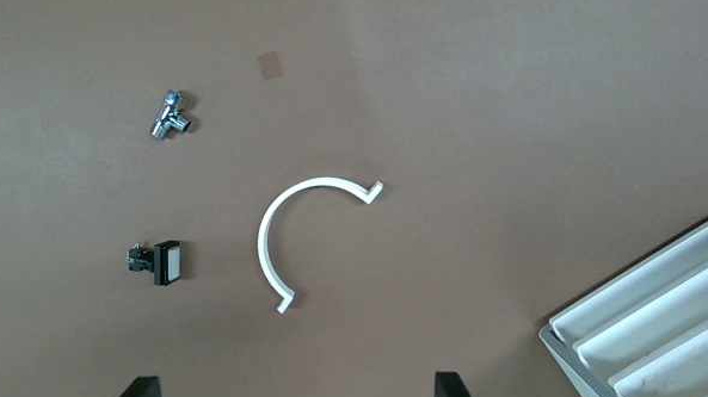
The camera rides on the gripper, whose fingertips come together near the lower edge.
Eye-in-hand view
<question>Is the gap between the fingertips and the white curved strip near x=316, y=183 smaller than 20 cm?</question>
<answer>nope</answer>
